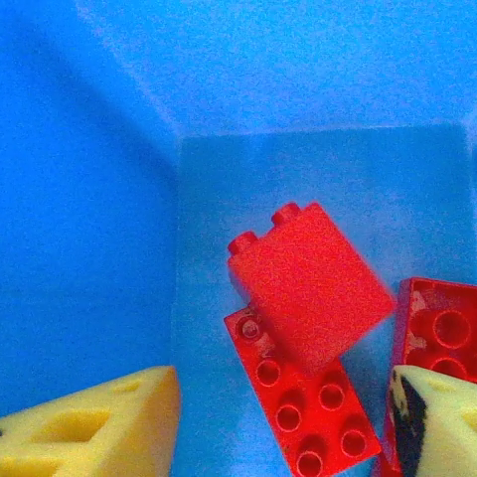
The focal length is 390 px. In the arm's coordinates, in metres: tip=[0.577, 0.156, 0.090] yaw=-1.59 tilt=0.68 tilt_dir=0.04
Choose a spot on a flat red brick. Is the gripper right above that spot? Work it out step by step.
Flat red brick: at (307, 417)
Where the gripper would land: (290, 369)
Offset right in the picture ≈ 0.005 m
Offset up in the picture ≈ -0.016 m
Picture right, in the arm's axes = (cos(yaw), sin(yaw)) = (cos(-1.59), sin(-1.59)) = (-0.019, -1.000)
Picture up, in the arm's axes = (-sin(yaw), cos(yaw)) = (1.000, -0.019)
Move = offset right × picture right + offset up × picture up = 0.005 × (-0.019, -1.000) + (-0.016) × (1.000, -0.019) = (-0.016, -0.005) m
New position = tip + move = (0.577, 0.156) + (-0.016, -0.005) = (0.561, 0.151) m
Length of the move = √((-0.016)² + (-0.005)²) = 0.017 m
Lined up (within 0.02 m)? 0.017 < 0.02, so yes
